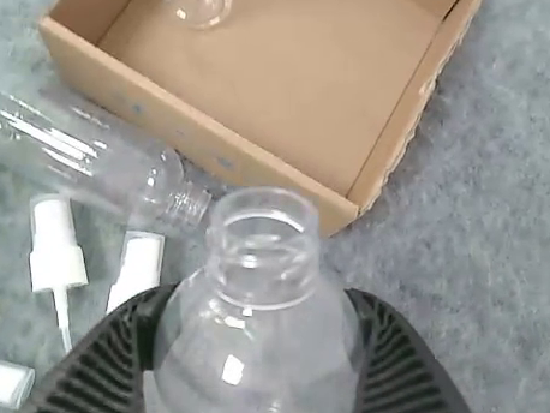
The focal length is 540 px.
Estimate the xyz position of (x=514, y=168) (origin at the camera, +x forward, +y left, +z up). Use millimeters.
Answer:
(312, -137, 22)

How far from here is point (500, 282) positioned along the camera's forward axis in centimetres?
28.7

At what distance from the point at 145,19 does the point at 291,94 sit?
9.1cm

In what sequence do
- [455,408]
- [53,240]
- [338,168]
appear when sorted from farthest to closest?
1. [338,168]
2. [53,240]
3. [455,408]

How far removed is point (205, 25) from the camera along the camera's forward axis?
1.024 ft

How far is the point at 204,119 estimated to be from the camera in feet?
0.774

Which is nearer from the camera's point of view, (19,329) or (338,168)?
(19,329)

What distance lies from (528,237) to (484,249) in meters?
0.029

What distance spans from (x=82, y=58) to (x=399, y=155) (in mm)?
149

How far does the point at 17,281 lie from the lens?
25.5 centimetres

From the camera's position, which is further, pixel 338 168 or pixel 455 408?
pixel 338 168

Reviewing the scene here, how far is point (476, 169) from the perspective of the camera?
30.8 cm

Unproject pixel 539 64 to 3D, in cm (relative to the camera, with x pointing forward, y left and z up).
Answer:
(33.8, -16.4, 8.8)

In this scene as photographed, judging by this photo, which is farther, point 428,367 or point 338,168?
point 338,168

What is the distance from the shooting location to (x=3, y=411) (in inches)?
9.38

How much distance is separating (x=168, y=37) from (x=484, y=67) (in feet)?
0.619

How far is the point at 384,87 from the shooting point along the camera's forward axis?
320 mm

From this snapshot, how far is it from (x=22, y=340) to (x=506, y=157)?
27.2cm

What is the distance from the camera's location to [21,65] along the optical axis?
0.956 feet

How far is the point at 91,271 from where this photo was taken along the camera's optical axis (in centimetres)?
25.9

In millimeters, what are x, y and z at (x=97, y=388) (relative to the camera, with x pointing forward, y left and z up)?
(94, 31, -32)

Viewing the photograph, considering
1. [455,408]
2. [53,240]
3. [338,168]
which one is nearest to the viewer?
[455,408]

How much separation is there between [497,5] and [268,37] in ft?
0.492
